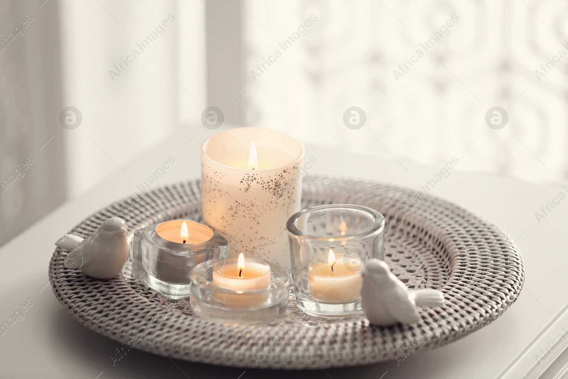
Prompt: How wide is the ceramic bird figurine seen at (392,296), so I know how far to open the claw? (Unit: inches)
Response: 1.2 inches

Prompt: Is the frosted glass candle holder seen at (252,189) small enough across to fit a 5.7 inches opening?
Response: yep

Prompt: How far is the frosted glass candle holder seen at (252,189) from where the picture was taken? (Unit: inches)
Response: 26.2 inches

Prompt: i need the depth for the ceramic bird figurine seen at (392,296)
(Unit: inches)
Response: 22.8 inches

